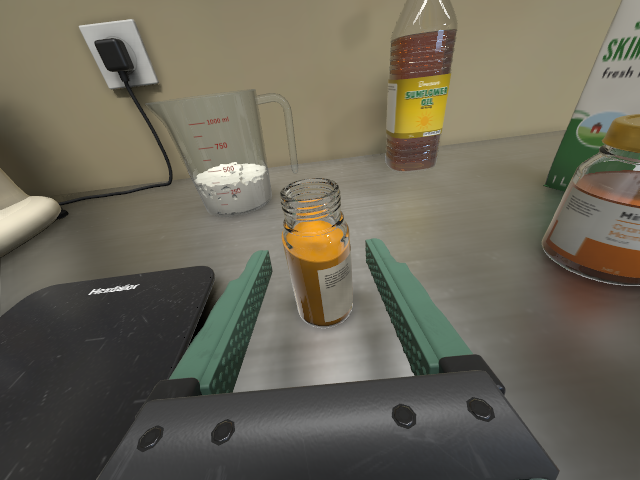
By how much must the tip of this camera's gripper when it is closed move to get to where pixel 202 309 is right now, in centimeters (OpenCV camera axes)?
(-8.8, 4.2, 1.9)

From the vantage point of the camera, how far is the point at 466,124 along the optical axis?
1.652 feet

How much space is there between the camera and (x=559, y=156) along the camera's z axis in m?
0.30

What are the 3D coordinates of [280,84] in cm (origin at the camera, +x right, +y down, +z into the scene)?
(-7.1, -27.9, 44.1)

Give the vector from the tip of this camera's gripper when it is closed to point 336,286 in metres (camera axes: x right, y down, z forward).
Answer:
(0.012, 0.019, -0.013)

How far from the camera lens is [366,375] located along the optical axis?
14.8 centimetres

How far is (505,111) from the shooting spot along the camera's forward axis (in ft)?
1.63

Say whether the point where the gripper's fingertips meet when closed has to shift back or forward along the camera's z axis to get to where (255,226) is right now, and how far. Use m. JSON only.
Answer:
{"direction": "forward", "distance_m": 0.147}

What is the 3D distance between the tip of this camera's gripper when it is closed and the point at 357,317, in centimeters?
5.8

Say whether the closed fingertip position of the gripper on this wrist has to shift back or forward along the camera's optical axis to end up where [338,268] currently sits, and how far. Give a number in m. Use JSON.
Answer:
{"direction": "back", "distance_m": 0.019}

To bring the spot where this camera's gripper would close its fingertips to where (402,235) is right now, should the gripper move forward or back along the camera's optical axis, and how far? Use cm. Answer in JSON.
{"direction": "forward", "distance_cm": 9.7}

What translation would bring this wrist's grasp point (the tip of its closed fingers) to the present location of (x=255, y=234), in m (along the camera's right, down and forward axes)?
(-0.077, -0.017, 0.131)

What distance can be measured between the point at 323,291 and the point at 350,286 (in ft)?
0.08

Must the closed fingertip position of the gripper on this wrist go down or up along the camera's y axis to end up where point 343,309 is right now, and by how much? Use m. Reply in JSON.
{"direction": "down", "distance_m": 0.038}

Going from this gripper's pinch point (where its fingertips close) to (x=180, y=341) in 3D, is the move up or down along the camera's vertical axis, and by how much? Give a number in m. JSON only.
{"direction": "down", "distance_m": 0.056}

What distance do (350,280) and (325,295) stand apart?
2.2 centimetres

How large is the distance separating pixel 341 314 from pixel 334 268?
43 millimetres

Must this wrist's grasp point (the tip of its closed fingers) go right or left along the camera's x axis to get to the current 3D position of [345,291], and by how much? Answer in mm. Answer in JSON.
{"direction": "right", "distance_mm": 18}

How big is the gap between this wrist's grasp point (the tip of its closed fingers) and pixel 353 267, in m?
0.07

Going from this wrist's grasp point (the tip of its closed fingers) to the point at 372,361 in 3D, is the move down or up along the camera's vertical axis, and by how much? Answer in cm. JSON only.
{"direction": "down", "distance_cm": 6.6}
